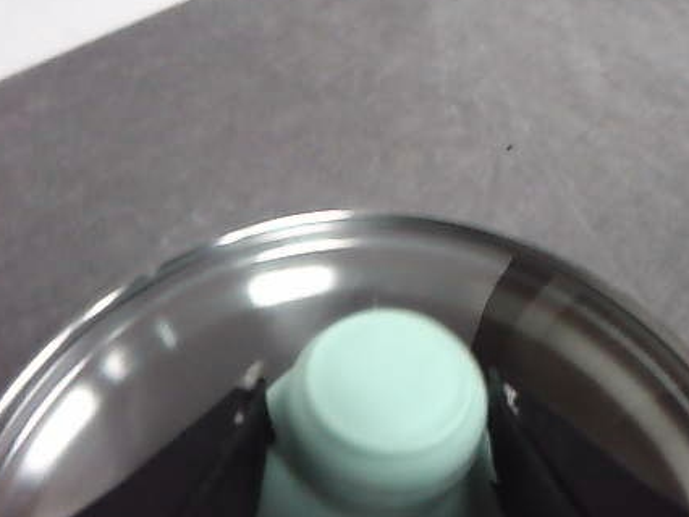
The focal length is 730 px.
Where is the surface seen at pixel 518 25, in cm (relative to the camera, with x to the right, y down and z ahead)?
(13.2, -17.8, 54.7)

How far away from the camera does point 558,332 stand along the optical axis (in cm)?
17.5

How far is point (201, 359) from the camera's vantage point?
0.599ft

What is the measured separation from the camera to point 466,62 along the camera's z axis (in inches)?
20.15

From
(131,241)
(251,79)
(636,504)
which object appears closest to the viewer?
(636,504)

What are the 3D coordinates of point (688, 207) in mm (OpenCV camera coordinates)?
(195, -29, 409)

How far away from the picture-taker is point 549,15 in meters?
0.557

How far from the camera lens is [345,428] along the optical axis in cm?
10.6

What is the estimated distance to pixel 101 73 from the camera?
494 mm

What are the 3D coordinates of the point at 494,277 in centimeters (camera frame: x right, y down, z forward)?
(3.8, 0.5, 18.6)

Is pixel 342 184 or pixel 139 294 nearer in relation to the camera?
pixel 139 294

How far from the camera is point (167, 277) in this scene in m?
0.183

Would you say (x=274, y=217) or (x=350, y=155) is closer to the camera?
(x=274, y=217)

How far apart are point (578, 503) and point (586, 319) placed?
0.098 metres

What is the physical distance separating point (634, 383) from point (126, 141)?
356mm

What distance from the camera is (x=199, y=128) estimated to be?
454mm

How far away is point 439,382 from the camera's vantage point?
0.111 m

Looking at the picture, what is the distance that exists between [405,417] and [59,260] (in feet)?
1.023

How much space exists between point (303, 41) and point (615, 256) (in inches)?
10.79

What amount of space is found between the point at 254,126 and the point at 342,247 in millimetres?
277

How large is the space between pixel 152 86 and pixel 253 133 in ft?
0.279

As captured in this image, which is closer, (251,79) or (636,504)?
(636,504)

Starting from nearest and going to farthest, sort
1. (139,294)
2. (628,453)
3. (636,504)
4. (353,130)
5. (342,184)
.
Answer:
(636,504) < (628,453) < (139,294) < (342,184) < (353,130)
